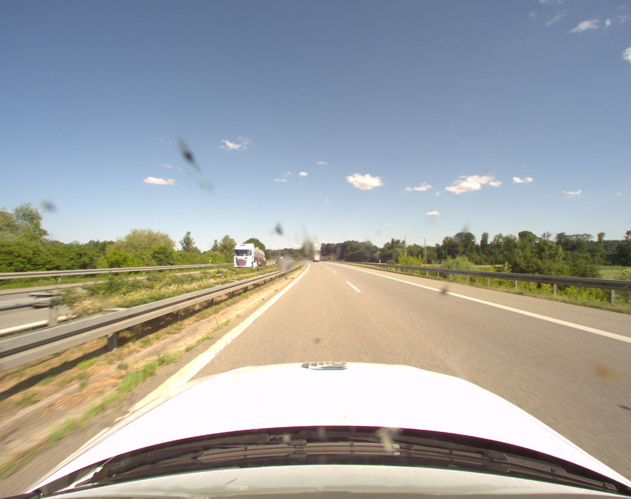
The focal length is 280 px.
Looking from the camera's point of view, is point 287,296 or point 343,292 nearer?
point 287,296

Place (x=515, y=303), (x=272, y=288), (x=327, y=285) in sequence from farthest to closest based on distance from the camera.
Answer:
(x=327, y=285) → (x=272, y=288) → (x=515, y=303)

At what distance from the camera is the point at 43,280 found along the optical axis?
52.1ft

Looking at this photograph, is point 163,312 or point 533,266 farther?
point 533,266

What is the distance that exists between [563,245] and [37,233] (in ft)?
219

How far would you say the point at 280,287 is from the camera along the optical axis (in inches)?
600

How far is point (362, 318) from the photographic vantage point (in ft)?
22.5

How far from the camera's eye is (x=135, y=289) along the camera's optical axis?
606cm

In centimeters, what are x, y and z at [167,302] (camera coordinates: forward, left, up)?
(541, 288, -102)

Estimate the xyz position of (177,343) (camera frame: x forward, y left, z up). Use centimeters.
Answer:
(534, 266, -178)

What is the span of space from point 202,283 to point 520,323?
8.02m

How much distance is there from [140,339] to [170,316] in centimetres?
160

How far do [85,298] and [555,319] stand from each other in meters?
9.90

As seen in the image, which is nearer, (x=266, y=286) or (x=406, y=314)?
(x=406, y=314)

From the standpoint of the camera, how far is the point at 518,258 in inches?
1578

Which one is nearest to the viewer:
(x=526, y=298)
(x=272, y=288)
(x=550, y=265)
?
(x=526, y=298)

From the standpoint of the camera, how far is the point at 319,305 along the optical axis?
9112 millimetres

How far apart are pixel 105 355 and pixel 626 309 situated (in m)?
11.7

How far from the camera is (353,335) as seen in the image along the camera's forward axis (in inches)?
214

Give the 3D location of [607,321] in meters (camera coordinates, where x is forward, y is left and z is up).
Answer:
(5.94, -6.44, -1.57)

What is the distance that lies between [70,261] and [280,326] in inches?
920

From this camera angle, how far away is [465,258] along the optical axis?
30761 mm

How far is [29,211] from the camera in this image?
31.0 metres
